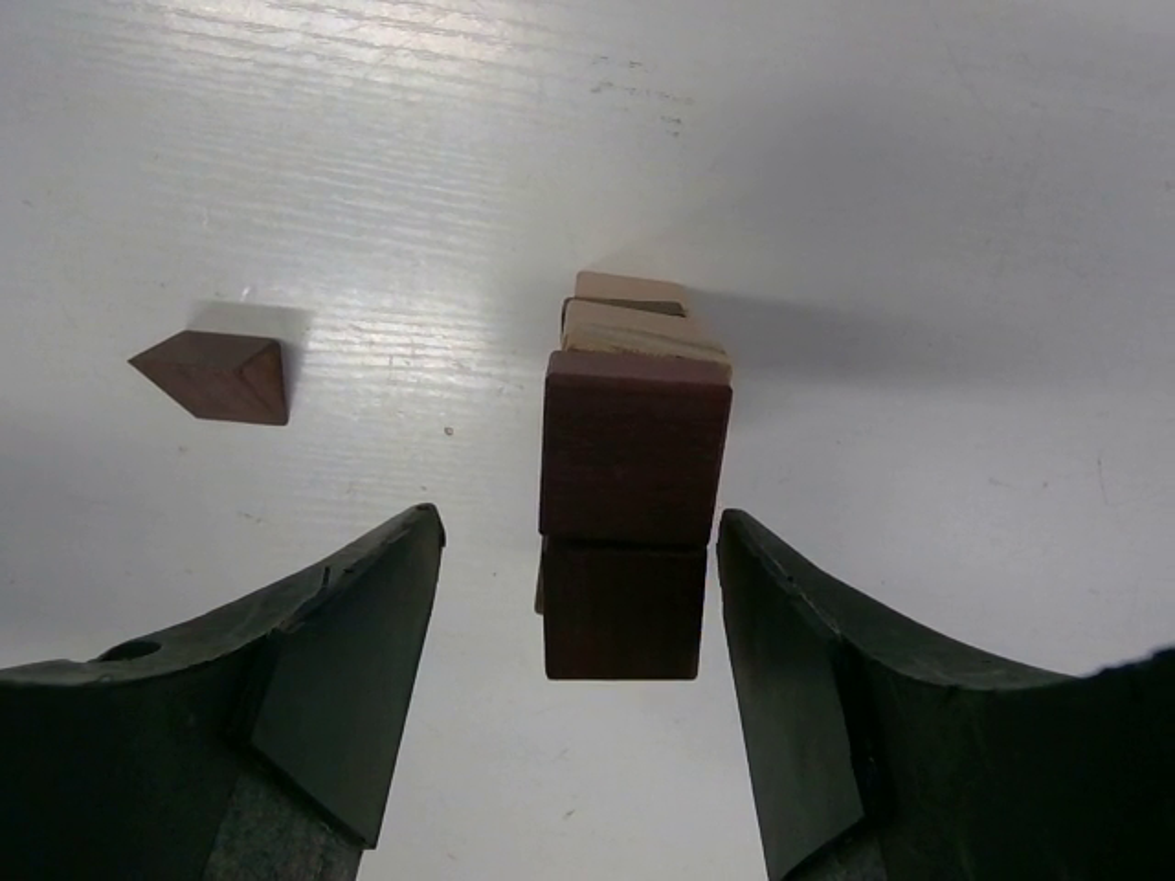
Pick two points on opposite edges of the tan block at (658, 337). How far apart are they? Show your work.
True size: about 3.1 cm
Edge pixels: (565, 323), (721, 348)
Size in the image = sqrt((721 - 565)^2 + (348 - 323)^2) = 158 px
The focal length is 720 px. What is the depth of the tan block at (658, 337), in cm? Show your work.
Distance = focal length * true size / size in the image = 720 * 3.1 / 158 = 14.1 cm
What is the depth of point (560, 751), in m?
0.286
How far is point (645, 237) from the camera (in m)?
0.204
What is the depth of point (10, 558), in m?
0.250
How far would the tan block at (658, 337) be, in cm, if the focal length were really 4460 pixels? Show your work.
Distance = focal length * true size / size in the image = 4460 * 3.1 / 158 = 87.5 cm
